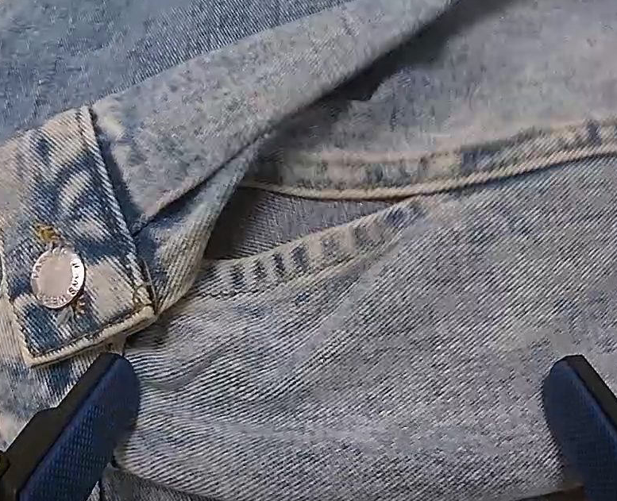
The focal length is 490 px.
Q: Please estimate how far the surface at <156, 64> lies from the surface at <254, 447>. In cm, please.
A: about 11.7 centimeters
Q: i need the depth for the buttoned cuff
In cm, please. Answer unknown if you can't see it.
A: about 10.9 centimeters
